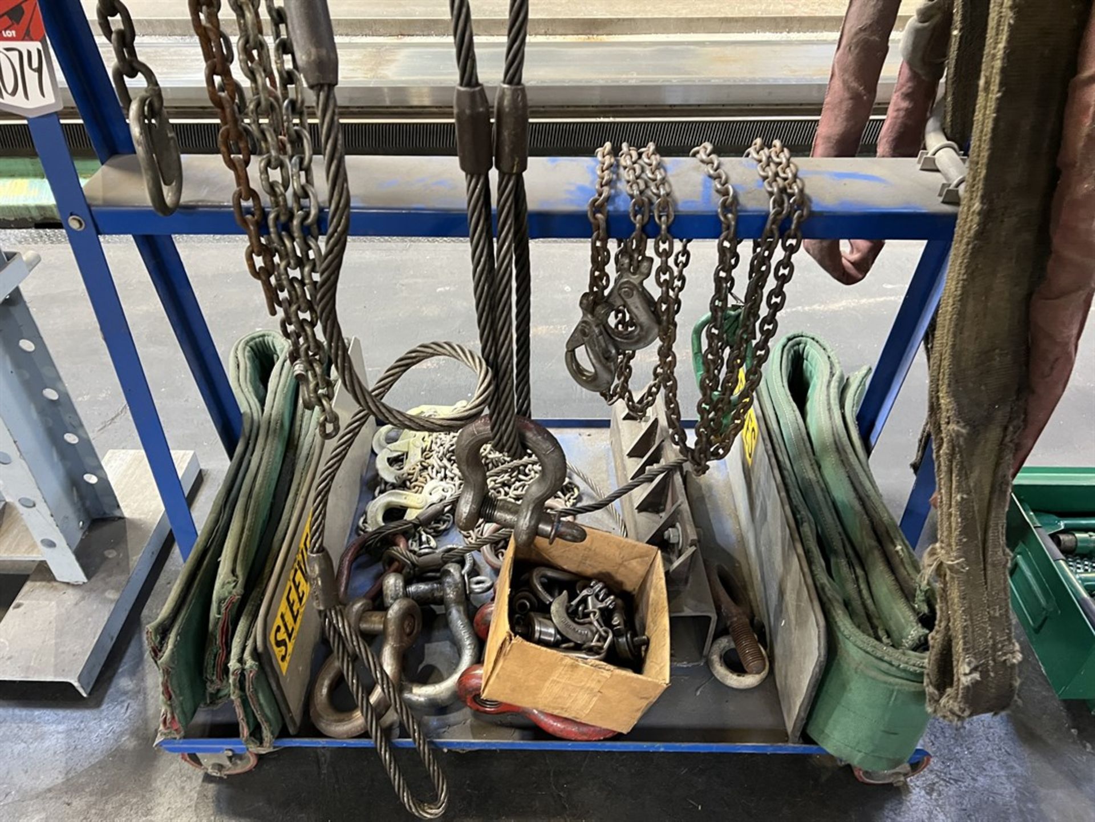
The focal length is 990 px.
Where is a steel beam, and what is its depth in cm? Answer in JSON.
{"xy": [551, 201], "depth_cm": 117.3}
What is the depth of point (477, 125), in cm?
99.2
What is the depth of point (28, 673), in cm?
154.9
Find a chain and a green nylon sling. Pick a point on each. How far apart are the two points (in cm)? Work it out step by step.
Chain: pixel (674, 281), depth ≈ 120.8 cm
Green nylon sling: pixel (851, 561), depth ≈ 137.7 cm
Gap in the image plane ≈ 45.3 cm
Depth gap = 137.7 - 120.8 = 16.9 cm
Total distance = √(gap in the image plane² + depth gap²) = √(45.3² + 16.9²) = 48.3 cm
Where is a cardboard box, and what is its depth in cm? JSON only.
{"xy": [571, 673], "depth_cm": 127.2}
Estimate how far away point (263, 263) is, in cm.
110.8
